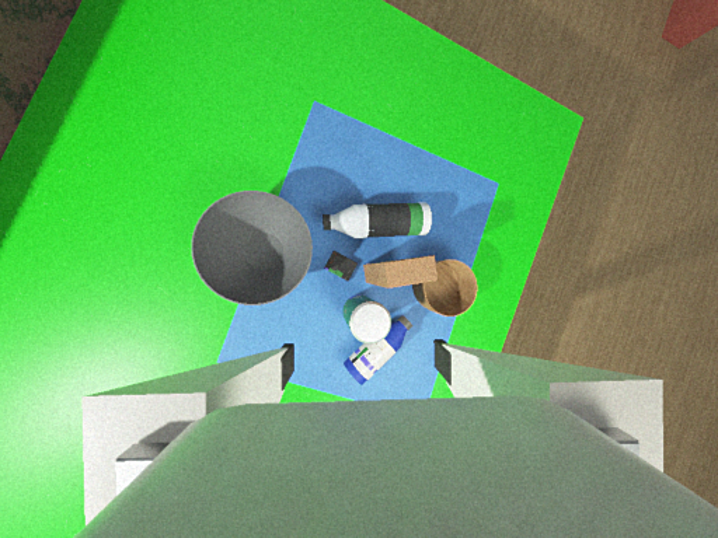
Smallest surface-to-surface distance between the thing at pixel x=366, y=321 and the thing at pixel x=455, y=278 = 8 centimeters
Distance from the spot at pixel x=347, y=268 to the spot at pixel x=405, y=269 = 17 centimeters
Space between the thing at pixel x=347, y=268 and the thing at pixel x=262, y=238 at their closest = 6 centimeters
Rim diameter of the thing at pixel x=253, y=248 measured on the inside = 17 centimeters
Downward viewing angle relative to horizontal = 81°
